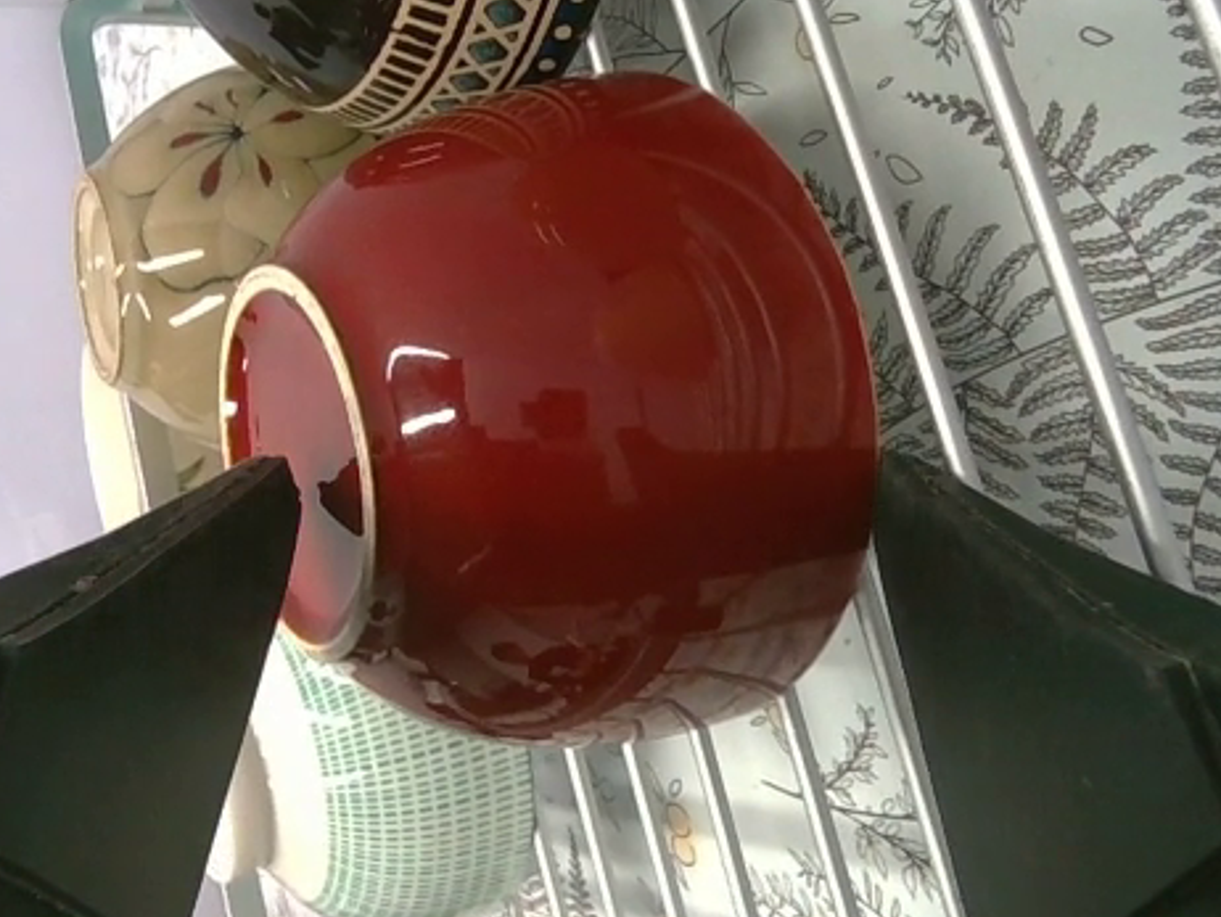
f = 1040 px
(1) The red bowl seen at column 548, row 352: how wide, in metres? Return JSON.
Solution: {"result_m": 0.083}
